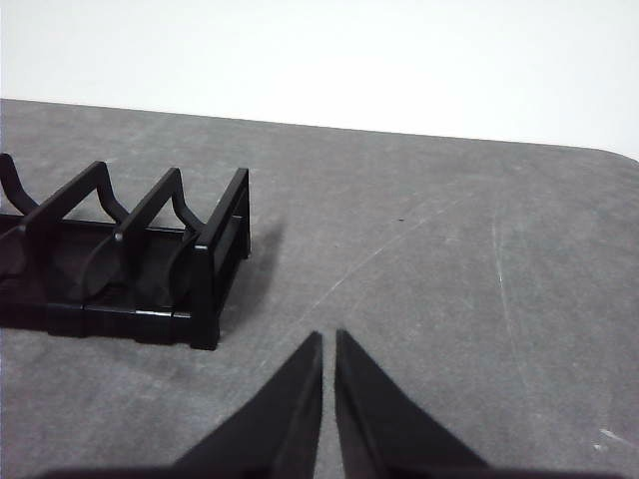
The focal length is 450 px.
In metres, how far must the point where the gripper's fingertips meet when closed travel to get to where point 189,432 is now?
0.155

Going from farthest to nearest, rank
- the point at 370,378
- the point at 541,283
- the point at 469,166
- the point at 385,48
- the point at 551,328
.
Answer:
the point at 385,48 > the point at 469,166 > the point at 541,283 > the point at 551,328 > the point at 370,378

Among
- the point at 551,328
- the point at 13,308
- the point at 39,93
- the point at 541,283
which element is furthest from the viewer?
the point at 39,93

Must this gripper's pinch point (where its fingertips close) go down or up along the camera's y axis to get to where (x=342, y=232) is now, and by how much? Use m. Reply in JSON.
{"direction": "up", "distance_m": 0.035}

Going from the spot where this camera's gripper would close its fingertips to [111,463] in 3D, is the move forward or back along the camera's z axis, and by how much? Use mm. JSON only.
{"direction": "forward", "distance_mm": 98}

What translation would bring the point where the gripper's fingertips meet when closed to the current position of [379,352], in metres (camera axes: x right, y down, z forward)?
(0.034, 0.046, 0.175)

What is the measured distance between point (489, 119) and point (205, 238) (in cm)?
57.2

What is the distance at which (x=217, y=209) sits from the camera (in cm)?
29.4

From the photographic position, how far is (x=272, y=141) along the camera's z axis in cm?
63.6

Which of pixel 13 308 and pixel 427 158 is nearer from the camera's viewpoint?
pixel 13 308

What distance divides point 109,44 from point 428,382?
66.7 cm

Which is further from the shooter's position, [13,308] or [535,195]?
[535,195]

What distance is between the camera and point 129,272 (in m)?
0.268

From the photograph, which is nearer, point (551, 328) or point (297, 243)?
point (551, 328)

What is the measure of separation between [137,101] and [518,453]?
699 millimetres

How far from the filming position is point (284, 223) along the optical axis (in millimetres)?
437

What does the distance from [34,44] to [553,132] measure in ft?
2.628

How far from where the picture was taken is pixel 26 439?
227 mm

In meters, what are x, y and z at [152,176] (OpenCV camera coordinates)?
(-0.197, -0.070, 0.508)

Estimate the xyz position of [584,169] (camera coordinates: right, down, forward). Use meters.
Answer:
(0.358, -0.096, 0.630)

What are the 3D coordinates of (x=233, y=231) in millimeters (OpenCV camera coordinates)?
(-70, -5, 333)

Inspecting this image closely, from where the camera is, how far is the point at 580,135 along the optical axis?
2.305 feet

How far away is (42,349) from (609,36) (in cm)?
75.8

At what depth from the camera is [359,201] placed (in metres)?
0.490

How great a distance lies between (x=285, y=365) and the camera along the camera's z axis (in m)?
0.099

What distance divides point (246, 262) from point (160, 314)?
0.336ft

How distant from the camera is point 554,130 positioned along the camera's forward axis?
700mm
